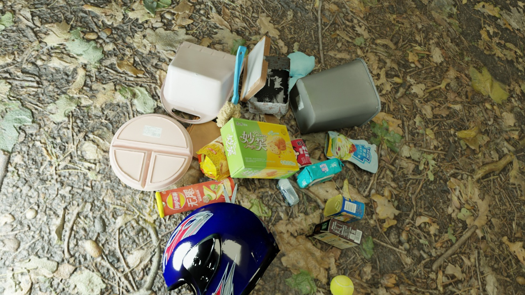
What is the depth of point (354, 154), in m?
1.23
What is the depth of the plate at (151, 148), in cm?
105.5
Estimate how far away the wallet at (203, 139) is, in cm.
112.3
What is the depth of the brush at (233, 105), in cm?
110.6
